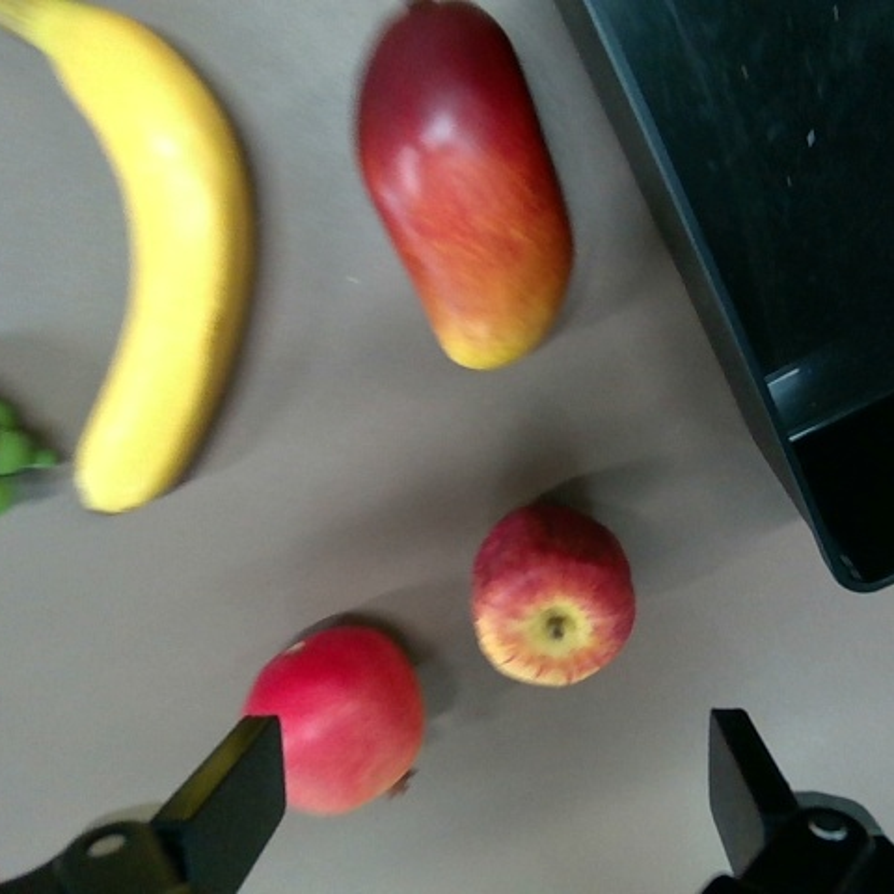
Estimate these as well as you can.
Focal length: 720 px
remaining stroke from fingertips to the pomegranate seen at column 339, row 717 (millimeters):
130
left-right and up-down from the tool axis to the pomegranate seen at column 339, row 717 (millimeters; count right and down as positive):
-75, 59
